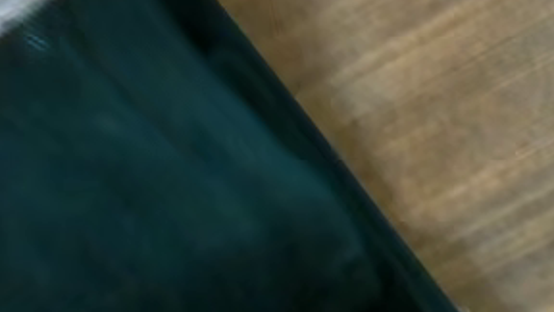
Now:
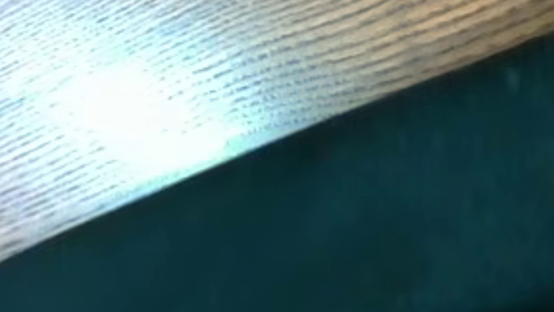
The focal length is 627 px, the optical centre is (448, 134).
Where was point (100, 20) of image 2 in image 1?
out of view
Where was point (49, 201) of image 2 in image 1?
out of view
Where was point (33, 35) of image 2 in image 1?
out of view
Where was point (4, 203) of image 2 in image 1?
out of view
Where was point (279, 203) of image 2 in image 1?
out of view
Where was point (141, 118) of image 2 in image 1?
out of view
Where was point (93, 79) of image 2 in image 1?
out of view
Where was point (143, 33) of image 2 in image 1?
out of view
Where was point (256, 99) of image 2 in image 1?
out of view
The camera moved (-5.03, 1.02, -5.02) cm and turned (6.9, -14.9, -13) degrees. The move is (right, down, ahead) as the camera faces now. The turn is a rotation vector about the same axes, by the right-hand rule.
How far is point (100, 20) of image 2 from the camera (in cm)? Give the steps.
Same point in image 1: out of view, so can't triangulate
Estimated depth: about 21.2 cm
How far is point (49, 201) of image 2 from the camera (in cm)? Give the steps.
Same point in image 1: out of view, so can't triangulate
Estimated depth: about 23.3 cm
